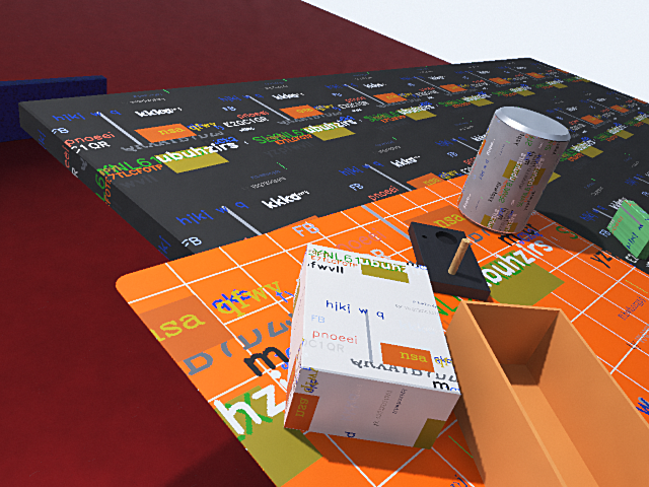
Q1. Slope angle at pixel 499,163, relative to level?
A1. 90°

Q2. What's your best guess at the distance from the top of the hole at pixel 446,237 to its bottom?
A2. 5 mm

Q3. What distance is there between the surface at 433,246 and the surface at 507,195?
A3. 105 mm

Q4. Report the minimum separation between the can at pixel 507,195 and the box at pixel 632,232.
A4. 121 mm

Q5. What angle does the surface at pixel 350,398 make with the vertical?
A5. 0°

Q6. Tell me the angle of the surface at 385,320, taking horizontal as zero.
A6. 0°

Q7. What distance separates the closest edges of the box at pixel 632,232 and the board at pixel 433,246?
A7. 212 mm

